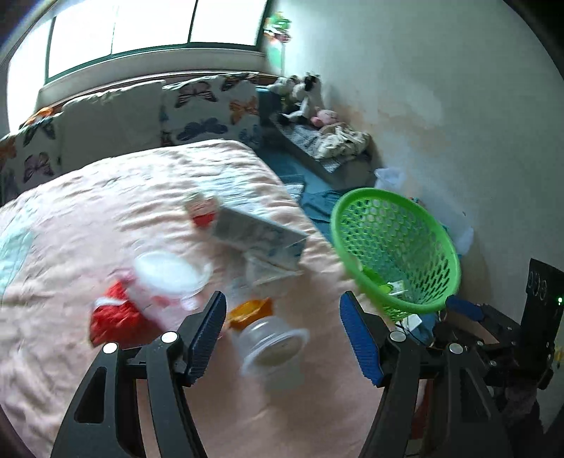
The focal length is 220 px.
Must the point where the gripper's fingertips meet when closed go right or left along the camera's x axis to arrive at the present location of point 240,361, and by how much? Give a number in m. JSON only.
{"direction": "left", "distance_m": 0.042}

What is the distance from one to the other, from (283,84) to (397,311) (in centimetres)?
141.3

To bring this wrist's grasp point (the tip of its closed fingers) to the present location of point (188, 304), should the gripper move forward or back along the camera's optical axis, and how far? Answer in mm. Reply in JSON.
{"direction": "forward", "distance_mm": 61}

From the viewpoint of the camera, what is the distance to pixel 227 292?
0.245 meters

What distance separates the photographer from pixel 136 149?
2.672ft

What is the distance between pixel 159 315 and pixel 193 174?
314 mm

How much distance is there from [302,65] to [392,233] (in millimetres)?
1410

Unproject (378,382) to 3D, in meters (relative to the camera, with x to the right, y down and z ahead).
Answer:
(0.036, 0.053, 0.062)

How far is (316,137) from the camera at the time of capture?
42.29 inches

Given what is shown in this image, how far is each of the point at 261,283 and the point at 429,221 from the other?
38.8cm

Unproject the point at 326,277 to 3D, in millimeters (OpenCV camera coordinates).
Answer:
(60, 51, 285)

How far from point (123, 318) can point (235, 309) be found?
0.376ft

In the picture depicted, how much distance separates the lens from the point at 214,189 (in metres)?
0.374

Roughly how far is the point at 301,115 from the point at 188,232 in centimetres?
111.5

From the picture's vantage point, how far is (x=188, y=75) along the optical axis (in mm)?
1060

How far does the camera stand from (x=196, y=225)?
0.973ft

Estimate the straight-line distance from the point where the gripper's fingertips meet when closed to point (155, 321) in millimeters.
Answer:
117

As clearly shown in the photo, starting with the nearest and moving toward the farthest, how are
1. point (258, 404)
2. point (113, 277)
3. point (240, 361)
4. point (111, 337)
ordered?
1. point (111, 337)
2. point (258, 404)
3. point (240, 361)
4. point (113, 277)

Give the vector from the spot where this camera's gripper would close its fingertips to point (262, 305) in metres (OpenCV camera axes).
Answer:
(-0.019, 0.029, 0.071)

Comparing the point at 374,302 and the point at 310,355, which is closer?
the point at 310,355

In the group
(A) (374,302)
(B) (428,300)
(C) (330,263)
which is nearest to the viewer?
(A) (374,302)

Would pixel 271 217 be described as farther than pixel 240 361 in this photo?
Yes

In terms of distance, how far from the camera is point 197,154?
0.456 meters

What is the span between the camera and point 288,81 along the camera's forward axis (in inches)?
44.63

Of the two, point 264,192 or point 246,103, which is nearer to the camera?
point 264,192

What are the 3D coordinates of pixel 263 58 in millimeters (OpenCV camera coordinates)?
(-167, -1663, 1475)

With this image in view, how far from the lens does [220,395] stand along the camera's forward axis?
16.2 centimetres
